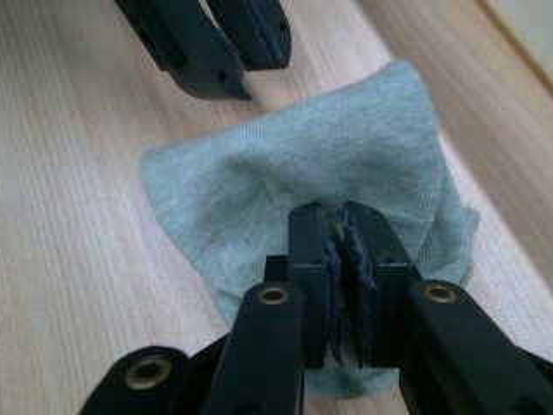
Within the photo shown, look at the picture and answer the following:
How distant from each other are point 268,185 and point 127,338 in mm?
71

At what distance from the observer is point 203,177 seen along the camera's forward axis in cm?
8.9

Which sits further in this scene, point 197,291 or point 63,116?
point 63,116

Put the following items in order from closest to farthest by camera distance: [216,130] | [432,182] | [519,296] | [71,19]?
[432,182] < [519,296] < [216,130] < [71,19]

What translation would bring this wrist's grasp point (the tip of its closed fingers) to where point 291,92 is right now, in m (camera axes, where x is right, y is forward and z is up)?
(-0.010, 0.029, 0.052)

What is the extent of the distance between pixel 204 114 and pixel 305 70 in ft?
0.14

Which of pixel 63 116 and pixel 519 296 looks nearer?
pixel 519 296

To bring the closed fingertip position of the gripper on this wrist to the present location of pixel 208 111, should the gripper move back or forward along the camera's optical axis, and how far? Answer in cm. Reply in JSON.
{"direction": "forward", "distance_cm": 2.9}

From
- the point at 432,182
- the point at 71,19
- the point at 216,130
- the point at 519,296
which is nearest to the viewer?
the point at 432,182

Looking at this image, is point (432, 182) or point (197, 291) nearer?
point (432, 182)

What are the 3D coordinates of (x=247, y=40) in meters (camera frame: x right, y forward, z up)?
(-0.009, 0.118, 0.052)

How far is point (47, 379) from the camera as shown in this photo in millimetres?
118

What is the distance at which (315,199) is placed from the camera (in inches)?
3.51

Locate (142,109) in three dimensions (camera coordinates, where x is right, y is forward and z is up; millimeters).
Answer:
(-50, 143, 37)

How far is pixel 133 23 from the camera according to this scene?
0.332ft

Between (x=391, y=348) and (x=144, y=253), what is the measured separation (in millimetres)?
91

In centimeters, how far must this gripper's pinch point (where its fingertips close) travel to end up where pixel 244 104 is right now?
6.1

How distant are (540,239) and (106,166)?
150mm

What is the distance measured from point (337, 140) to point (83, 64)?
0.12 m

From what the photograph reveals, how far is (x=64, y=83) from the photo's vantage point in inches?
5.91

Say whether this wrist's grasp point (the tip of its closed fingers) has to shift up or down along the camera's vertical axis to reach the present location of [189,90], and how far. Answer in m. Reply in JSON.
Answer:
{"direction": "up", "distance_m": 0.043}

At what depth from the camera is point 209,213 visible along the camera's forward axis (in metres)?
0.09

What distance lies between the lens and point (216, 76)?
10.3cm

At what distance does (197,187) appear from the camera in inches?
3.58

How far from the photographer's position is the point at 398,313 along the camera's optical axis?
0.06m

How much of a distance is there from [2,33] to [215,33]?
11.5 cm

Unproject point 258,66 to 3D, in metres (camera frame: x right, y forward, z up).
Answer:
(-0.006, 0.124, 0.046)
